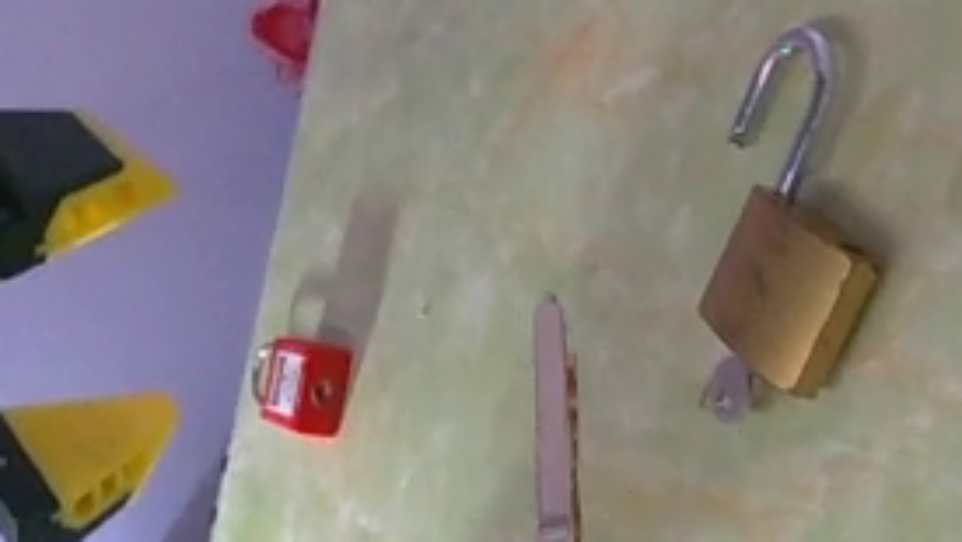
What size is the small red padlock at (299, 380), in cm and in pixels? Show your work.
True size ≈ 3.9 cm
Edges: (290, 429), (308, 340)
Apparent size = √((308 − 290)² + (429 − 340)²) = 91 px
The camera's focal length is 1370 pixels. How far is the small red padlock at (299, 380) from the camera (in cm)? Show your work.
Distance = focal length × true size ÷ apparent size = 1370 × 3.9 ÷ 91 = 58.7 cm
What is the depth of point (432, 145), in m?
0.569
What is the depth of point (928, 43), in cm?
34.3
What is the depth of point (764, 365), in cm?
34.8
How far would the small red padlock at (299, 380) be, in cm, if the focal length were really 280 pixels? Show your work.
Distance = focal length × true size ÷ apparent size = 280 × 3.9 ÷ 91 = 12.0 cm
